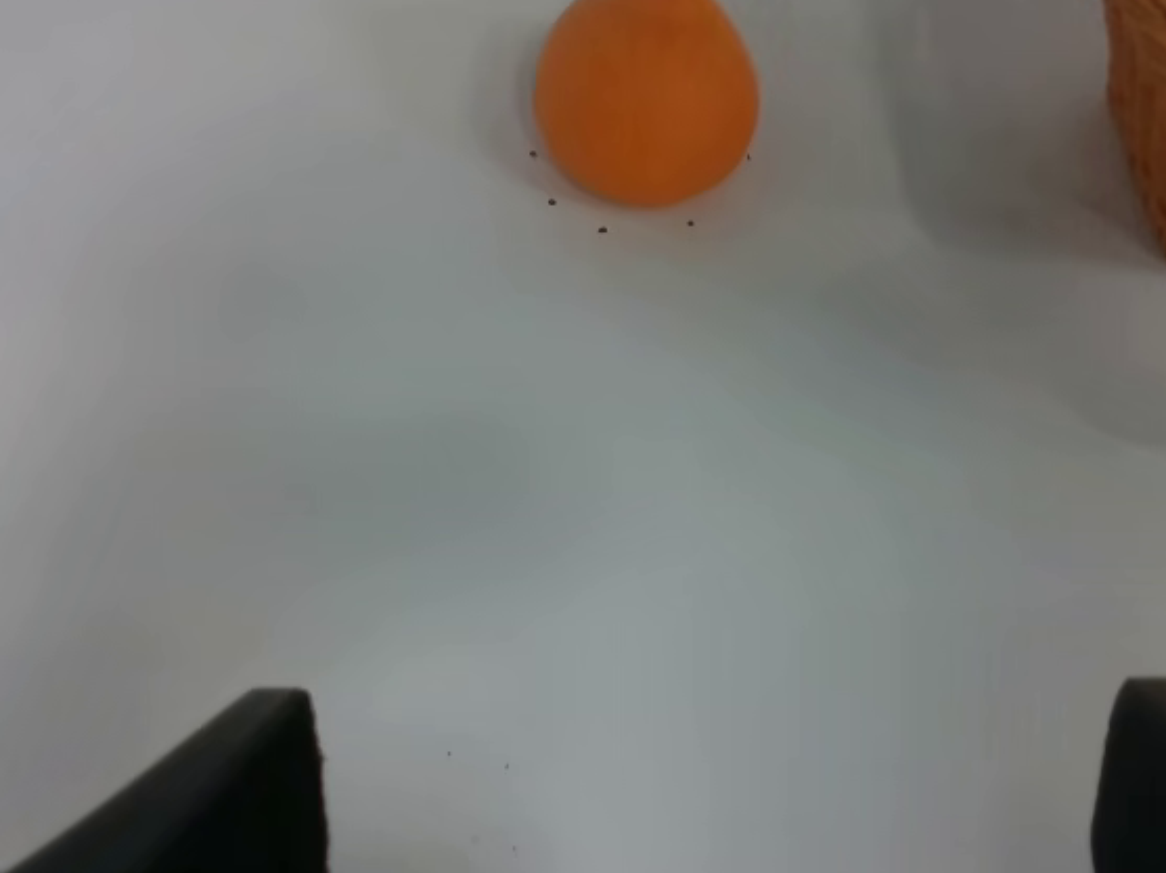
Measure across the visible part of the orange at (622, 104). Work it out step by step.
True span ≈ 8.2 cm
Edges: (549, 154), (736, 27)
Span in pixels = √((736 − 549)² + (154 − 27)²) = 226 px
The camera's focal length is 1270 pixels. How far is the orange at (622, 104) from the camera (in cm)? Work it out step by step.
Distance from the camera = focal length × true span / span in pixels = 1270 × 8.2 / 226 = 46.1 cm
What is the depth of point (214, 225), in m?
0.465
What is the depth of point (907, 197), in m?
0.493
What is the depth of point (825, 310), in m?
0.462
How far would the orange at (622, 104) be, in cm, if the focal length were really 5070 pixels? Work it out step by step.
Distance from the camera = focal length × true span / span in pixels = 5070 × 8.2 / 226 = 184.0 cm
